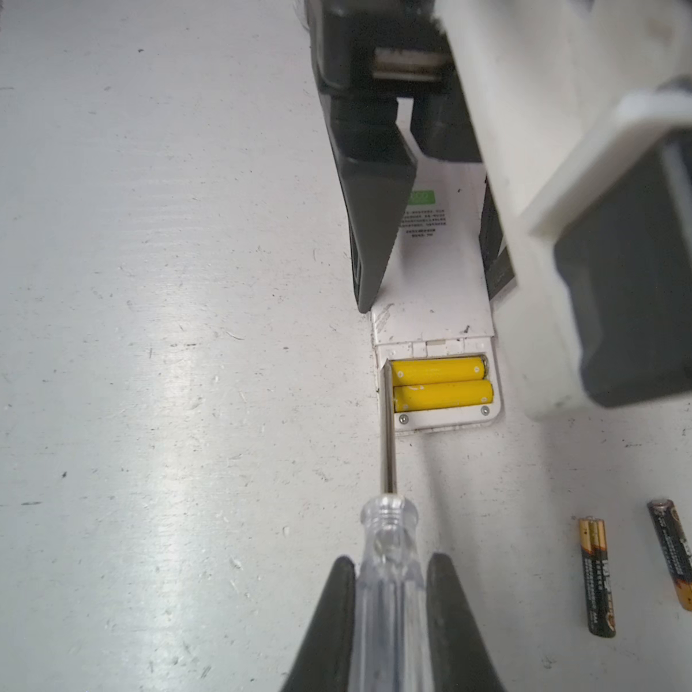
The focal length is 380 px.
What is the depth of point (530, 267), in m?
0.070
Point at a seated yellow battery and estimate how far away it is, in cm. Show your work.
Position in the image: (434, 371)
Edges: (393, 374), (485, 367)
Apparent size = sqrt((485 - 393)^2 + (374 - 367)^2) = 92 px
Physical size: about 4.1 cm
Distance = focal length * physical size / apparent size = 380 * 4.1 / 92 = 16.9 cm
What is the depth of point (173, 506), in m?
0.157
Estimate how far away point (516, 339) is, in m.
0.078
